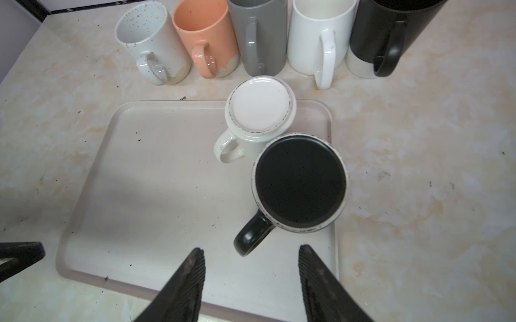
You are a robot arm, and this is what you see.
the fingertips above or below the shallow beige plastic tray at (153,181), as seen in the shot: below
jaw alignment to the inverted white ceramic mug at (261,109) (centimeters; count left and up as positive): [-1.4, 3.8]
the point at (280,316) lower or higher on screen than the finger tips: lower
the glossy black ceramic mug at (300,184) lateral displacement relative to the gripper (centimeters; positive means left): -4.3
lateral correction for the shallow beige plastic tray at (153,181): left
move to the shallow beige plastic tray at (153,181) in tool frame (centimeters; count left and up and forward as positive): [14.9, -7.8, 17.4]
